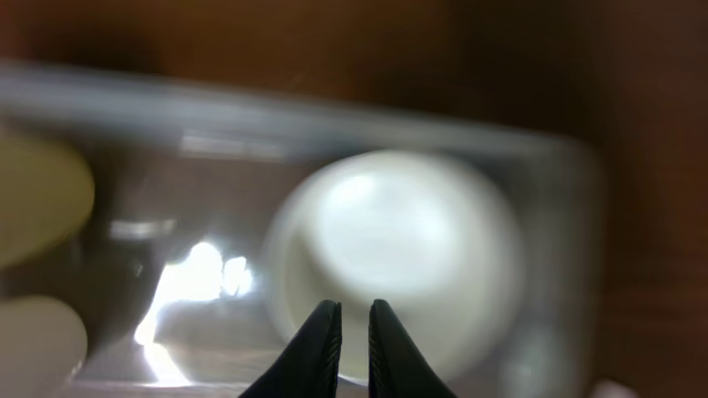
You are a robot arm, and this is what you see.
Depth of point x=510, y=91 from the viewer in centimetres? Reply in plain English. 25.1 centimetres or so.
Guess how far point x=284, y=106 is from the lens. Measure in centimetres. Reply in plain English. About 23.4 centimetres from the camera.
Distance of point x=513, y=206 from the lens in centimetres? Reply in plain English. That's 25.6 centimetres.
